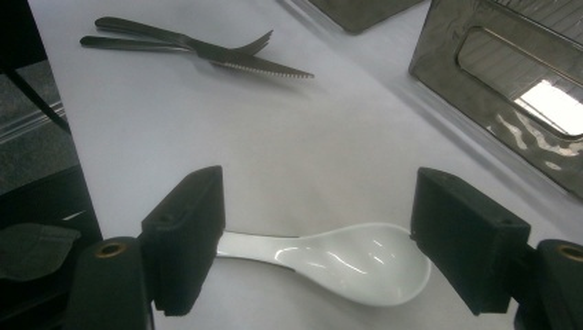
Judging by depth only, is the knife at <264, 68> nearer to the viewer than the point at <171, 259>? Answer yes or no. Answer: No.
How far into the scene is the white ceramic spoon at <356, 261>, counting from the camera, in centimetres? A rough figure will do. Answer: The distance from the camera to the white ceramic spoon at <356, 261> is 16 centimetres.
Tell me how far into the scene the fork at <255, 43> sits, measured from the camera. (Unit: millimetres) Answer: The camera sees the fork at <255, 43> at a depth of 257 millimetres.
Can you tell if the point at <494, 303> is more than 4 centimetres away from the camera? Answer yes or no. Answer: Yes.
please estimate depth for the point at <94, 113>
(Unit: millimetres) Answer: The camera sees the point at <94, 113> at a depth of 238 millimetres.
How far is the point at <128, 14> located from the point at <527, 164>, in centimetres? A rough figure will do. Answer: The distance separating the point at <128, 14> and the point at <527, 164> is roughly 37 centimetres.
